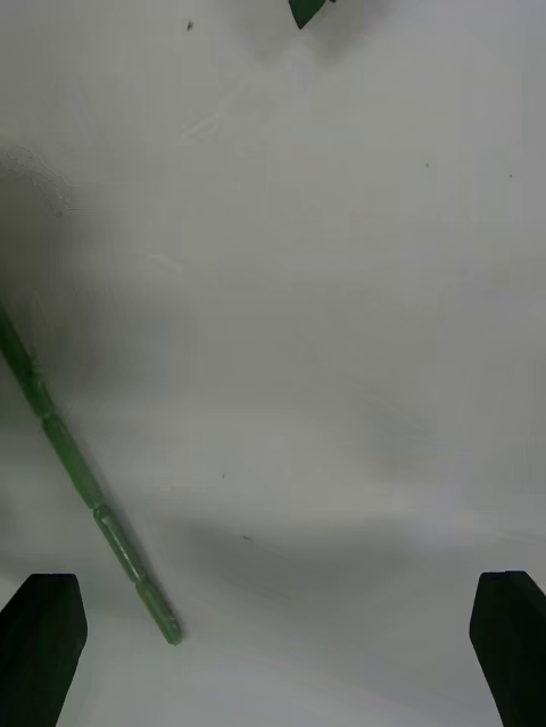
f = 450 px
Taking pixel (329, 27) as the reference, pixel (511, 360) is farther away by 0.02 m.
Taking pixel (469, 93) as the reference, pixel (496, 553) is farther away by 0.04 m.
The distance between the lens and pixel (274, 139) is 0.09 m.
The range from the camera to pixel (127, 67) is 0.09 m.
